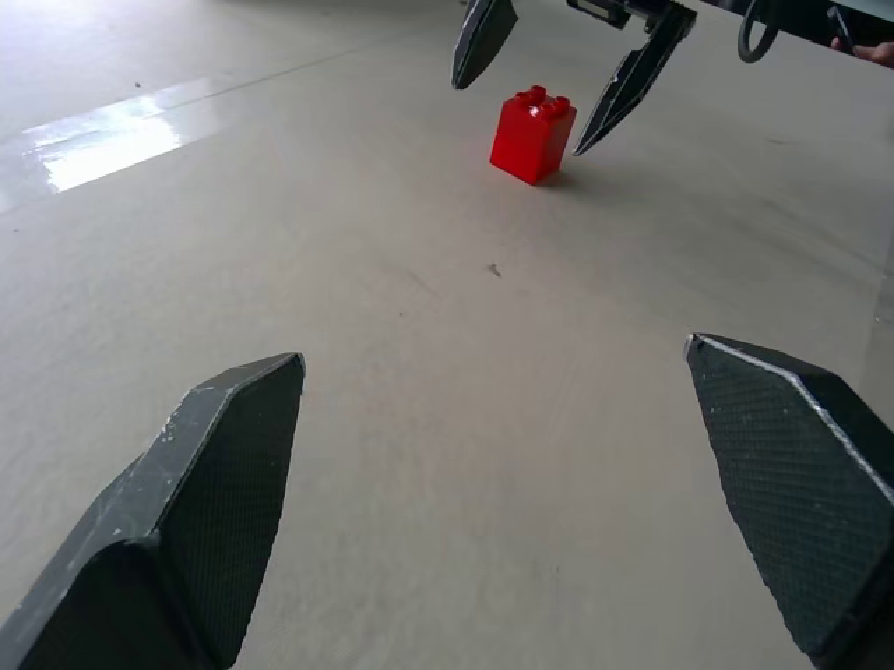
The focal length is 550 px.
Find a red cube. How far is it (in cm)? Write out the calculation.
Pixel: (531, 136)
Endpoints: (518, 177), (545, 89)
Apparent span = sqrt((545 - 518)^2 + (177 - 89)^2) = 92 px
True span ≈ 4.8 cm
Depth = focal length * true span / apparent span = 550 * 4.8 / 92 = 28.7 cm
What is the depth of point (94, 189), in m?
0.240
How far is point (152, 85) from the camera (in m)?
0.310
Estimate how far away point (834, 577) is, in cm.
6.4
